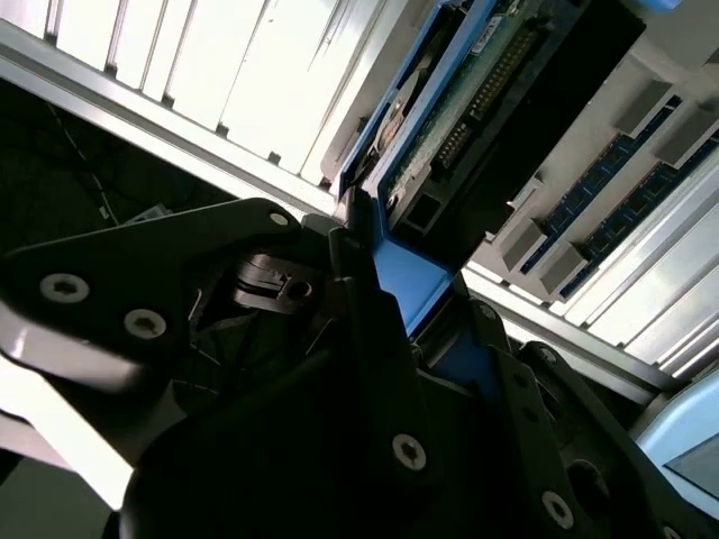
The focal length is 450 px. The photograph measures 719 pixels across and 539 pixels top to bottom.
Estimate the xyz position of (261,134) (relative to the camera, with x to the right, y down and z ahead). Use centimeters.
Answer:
(-6.7, -9.2, 30.5)

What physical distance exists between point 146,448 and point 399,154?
0.13 metres

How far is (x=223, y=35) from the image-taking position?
27.7cm

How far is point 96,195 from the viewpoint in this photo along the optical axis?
1.23 m

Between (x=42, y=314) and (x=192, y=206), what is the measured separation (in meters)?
1.26

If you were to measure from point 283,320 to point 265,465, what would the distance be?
0.05 meters

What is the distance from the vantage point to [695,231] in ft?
1.05

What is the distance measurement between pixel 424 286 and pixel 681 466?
1.330 ft

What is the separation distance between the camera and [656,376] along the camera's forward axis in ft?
1.26

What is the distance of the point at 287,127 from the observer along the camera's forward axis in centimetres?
30.2

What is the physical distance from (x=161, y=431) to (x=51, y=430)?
0.02 m

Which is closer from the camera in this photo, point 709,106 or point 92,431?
point 92,431

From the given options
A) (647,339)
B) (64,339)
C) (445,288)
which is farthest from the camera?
(647,339)

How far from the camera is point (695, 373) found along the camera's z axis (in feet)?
1.24

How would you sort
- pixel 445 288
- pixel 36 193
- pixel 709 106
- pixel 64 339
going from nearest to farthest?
1. pixel 64 339
2. pixel 445 288
3. pixel 709 106
4. pixel 36 193

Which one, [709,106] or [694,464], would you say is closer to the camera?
[709,106]

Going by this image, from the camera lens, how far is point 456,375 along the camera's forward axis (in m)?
0.11

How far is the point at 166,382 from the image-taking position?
68 millimetres

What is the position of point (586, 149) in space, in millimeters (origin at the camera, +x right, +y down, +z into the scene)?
(149, -77, 288)

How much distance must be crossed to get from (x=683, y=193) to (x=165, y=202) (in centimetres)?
120.7

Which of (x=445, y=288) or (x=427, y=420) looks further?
(x=445, y=288)

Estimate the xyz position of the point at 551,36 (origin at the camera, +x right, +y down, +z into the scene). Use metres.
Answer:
(0.045, -0.054, 0.103)

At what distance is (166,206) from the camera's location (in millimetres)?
1236
